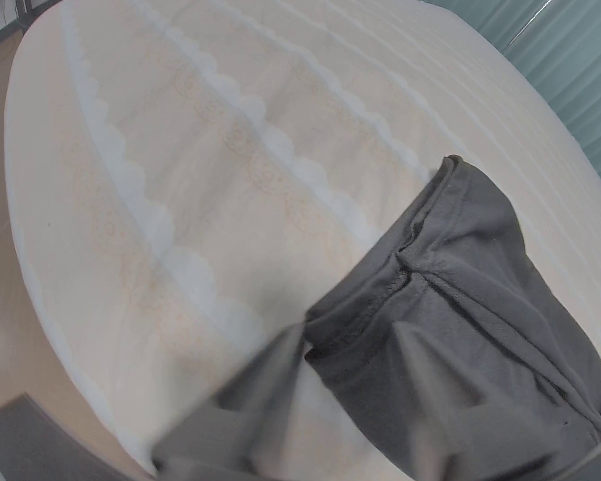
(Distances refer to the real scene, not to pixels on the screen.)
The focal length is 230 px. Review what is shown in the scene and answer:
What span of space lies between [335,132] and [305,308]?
0.109 metres

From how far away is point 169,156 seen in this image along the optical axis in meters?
0.111

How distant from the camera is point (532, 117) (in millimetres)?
325

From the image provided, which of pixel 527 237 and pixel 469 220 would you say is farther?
pixel 527 237

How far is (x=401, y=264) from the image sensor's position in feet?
0.422

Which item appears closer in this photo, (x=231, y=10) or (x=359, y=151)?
(x=359, y=151)

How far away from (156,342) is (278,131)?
123 mm

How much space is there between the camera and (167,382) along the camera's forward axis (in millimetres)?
84

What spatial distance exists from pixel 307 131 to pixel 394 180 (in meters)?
0.065

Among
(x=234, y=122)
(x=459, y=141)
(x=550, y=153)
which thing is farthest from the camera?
(x=550, y=153)

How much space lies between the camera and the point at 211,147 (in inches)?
4.63

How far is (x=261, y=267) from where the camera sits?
107mm

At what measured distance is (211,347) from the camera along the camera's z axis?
9.2 centimetres

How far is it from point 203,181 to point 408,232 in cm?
12.0

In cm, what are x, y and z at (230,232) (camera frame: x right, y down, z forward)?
(-3.2, -0.3, 10.8)

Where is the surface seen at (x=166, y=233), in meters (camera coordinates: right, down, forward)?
(-0.060, -0.002, 0.101)

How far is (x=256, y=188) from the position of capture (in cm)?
11.8

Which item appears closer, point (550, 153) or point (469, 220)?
point (469, 220)

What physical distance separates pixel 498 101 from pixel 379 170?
1.225 feet

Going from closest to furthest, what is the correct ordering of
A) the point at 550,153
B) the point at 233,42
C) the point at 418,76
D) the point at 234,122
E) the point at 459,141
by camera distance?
1. the point at 234,122
2. the point at 233,42
3. the point at 459,141
4. the point at 418,76
5. the point at 550,153

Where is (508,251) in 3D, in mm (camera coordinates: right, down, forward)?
(168, 15, 145)

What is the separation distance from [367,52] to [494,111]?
0.753ft

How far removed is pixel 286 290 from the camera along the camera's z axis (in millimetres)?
106
